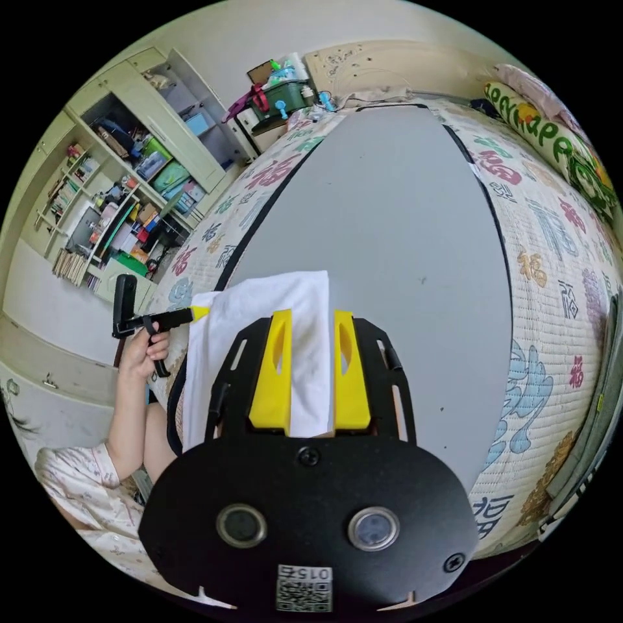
proximity winner the spot at (x=456, y=208) vs the spot at (x=444, y=317): spot at (x=444, y=317)
the spot at (x=333, y=154) camera range (mm): 634
farther from viewpoint the spot at (x=319, y=210) vs the spot at (x=250, y=320): spot at (x=319, y=210)
